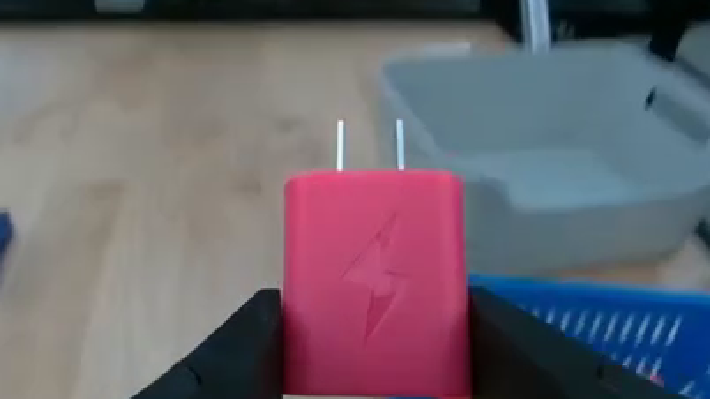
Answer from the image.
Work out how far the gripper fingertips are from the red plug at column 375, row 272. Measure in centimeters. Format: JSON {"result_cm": 1.6}
